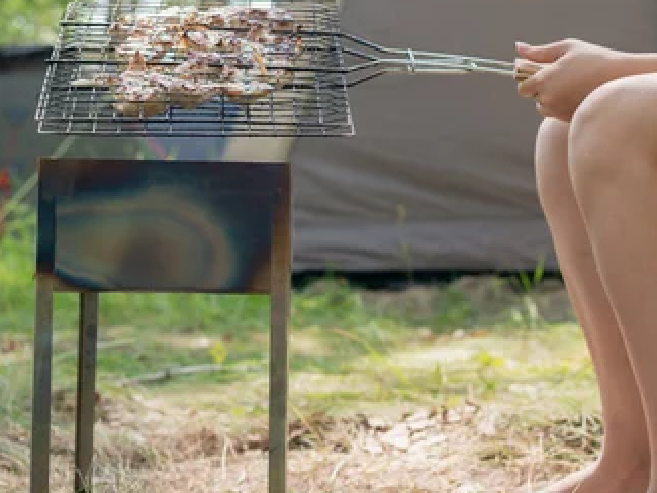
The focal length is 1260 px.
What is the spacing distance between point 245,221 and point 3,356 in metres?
2.08

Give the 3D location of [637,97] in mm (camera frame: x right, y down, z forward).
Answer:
(409, -197, 1657)

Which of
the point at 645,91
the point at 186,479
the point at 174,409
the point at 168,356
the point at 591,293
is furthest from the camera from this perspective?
the point at 168,356

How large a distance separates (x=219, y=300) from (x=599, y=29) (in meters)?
1.73

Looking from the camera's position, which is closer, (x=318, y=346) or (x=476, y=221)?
(x=318, y=346)

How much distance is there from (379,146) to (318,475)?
2581mm

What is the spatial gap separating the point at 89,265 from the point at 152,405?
1335 millimetres

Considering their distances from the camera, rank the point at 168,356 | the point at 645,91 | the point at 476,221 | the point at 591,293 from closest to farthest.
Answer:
the point at 645,91 → the point at 591,293 → the point at 168,356 → the point at 476,221

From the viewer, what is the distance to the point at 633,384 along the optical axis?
198 centimetres

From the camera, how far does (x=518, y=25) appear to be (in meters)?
4.56

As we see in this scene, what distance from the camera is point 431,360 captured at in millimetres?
3702

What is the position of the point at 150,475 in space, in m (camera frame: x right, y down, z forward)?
(-0.35, 0.45, 2.47)

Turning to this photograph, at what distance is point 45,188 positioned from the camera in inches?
70.8

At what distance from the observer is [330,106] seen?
179cm

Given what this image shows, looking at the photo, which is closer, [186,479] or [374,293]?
[186,479]

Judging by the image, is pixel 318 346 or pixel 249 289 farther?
pixel 318 346

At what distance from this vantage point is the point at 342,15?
4714 mm

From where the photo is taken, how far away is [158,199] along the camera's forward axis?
5.90 feet

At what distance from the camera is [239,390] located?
3.29 m

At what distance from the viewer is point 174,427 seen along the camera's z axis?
9.38 feet

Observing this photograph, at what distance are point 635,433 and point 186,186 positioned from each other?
32.6 inches

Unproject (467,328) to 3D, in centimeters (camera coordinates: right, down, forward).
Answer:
(48, 28, 436)

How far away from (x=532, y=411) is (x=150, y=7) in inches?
51.5
